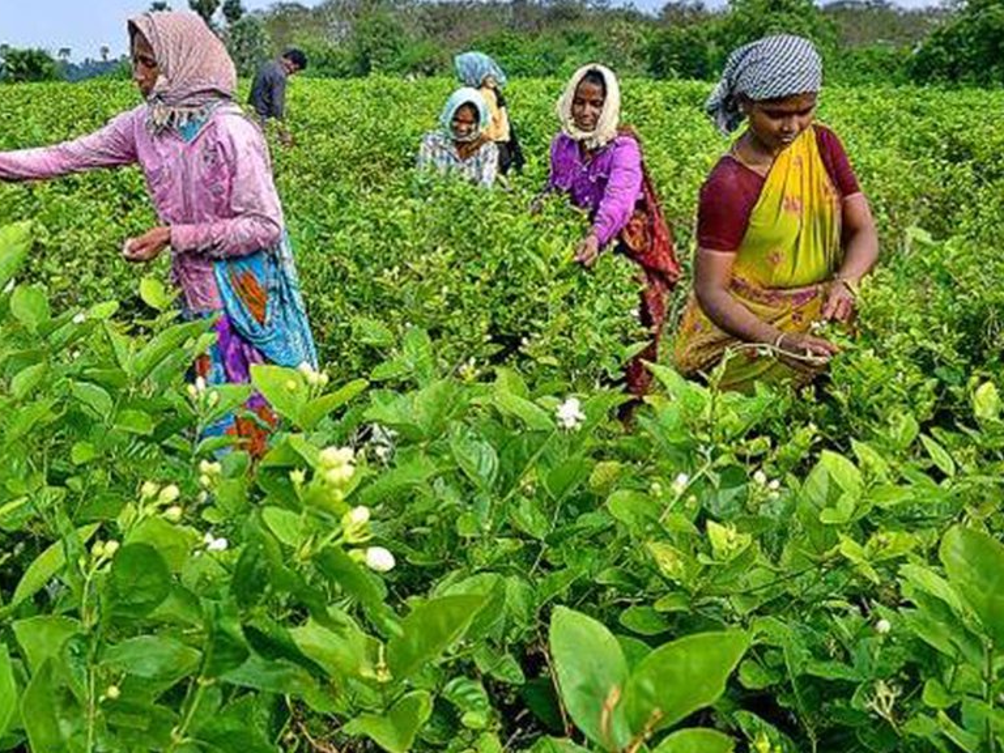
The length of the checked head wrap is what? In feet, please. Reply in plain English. The actual length of the checked head wrap is close to 1.0ft.
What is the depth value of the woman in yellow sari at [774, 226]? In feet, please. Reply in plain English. The woman in yellow sari at [774, 226] lies at roughly 15.4ft from the camera.
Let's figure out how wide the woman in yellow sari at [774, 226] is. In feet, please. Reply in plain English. The physical width of the woman in yellow sari at [774, 226] comes out to 1.4ft.
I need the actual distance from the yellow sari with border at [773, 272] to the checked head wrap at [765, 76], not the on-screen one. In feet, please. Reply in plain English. The real-world distance between the yellow sari with border at [773, 272] and the checked head wrap at [765, 76] is approximately 1.6ft.
